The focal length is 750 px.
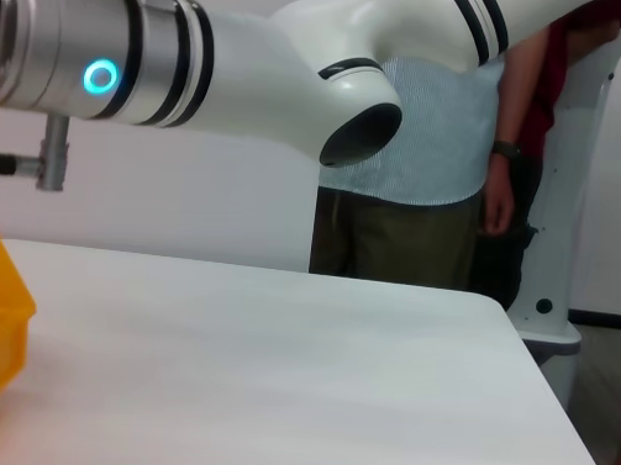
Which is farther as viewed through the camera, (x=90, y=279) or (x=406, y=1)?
(x=90, y=279)

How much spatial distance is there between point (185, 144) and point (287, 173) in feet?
0.357

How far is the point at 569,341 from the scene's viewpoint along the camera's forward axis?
1987 mm

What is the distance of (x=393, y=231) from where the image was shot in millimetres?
1168

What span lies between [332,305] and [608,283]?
102.95 inches

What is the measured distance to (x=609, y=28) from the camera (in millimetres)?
1719

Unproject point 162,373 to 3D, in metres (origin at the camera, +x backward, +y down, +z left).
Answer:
(-0.532, 0.099, 0.104)

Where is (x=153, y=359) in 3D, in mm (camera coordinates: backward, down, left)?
(-550, 92, 114)

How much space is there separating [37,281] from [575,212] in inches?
62.21

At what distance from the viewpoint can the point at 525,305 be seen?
6.638 ft

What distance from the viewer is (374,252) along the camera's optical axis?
118.8 cm

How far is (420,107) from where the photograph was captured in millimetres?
1101

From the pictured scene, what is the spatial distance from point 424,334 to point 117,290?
0.274 m

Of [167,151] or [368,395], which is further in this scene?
[167,151]

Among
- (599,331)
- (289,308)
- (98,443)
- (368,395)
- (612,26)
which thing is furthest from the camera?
(599,331)

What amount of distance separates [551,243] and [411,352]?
57.88 inches

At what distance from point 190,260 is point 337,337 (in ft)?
0.724

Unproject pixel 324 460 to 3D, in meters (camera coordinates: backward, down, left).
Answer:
(-0.447, 0.135, -0.008)

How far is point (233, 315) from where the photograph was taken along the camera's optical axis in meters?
0.648

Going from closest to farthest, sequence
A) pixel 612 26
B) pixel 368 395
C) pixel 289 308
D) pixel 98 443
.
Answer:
pixel 98 443 → pixel 368 395 → pixel 289 308 → pixel 612 26

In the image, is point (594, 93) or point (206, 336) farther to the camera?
point (594, 93)

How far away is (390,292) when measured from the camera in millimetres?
750

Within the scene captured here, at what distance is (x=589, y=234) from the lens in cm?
297.3
